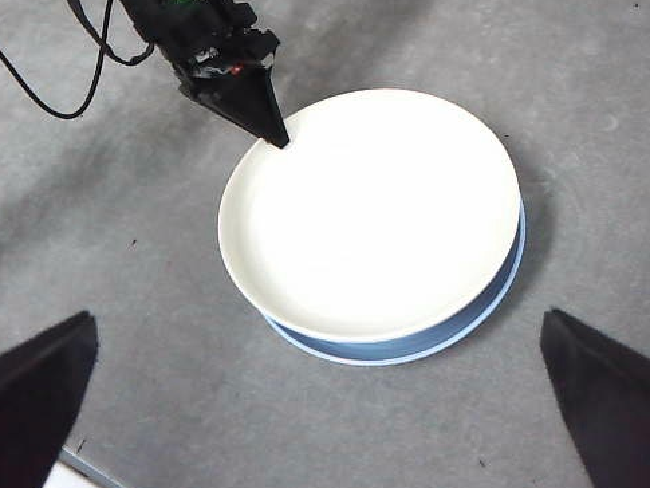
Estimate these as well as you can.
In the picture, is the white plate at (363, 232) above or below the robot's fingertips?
In the picture, the white plate at (363, 232) is above the robot's fingertips.
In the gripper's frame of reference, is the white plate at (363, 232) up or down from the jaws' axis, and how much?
Move 11.2 centimeters down.
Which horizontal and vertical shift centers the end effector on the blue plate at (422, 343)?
6.3 centimeters right and 15.3 centimeters down.
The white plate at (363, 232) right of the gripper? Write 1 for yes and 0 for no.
1
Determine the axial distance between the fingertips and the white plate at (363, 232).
27.7 centimeters along the approach axis.
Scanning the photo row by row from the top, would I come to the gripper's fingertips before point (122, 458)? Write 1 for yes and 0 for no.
1.
